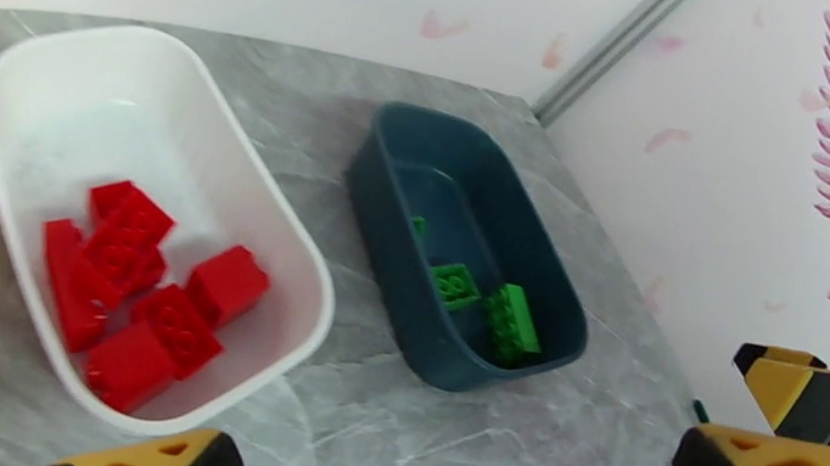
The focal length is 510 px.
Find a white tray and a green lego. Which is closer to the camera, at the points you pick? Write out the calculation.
White tray: pixel (102, 105), depth: about 28.5 cm
Green lego: pixel (511, 321), depth: about 41.4 cm
Compare the depths: 28.5 < 41.4
Closer: white tray
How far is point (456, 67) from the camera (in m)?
0.659
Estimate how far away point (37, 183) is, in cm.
22.8
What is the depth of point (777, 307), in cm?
60.8
